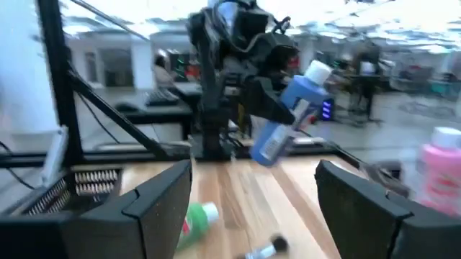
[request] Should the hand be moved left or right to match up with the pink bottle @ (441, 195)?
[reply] Horizontally, the pink bottle @ (441, 195) is offset from the gripper to the right.
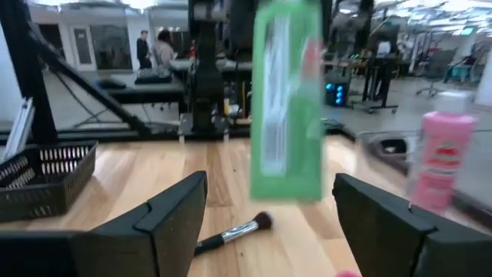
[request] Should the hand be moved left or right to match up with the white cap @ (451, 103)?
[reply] Horizontally, the white cap @ (451, 103) is offset from the gripper to the right.
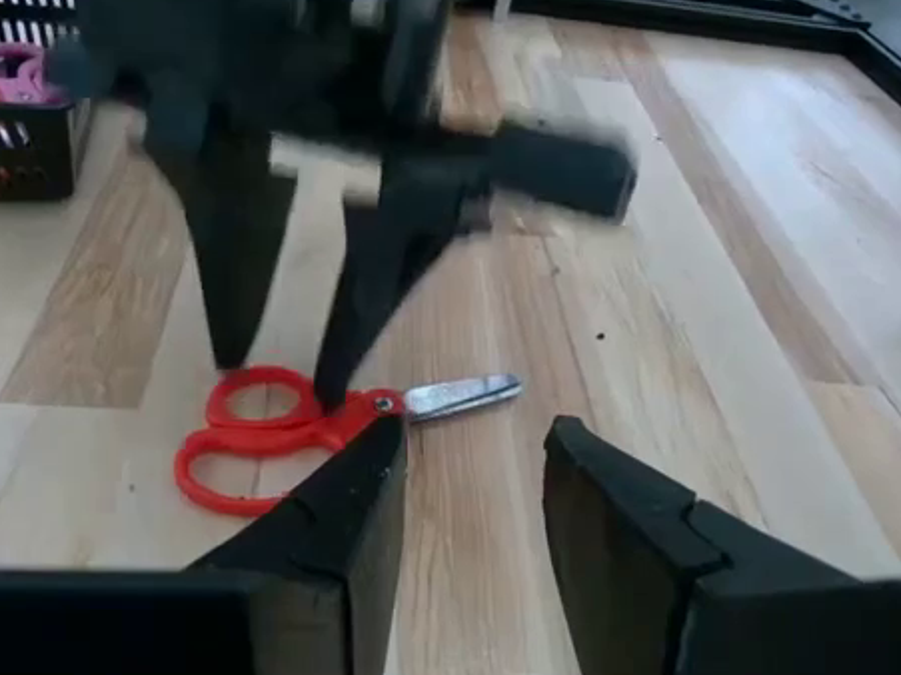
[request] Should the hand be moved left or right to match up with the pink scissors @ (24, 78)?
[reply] Horizontally, the pink scissors @ (24, 78) is offset from the gripper to the left.
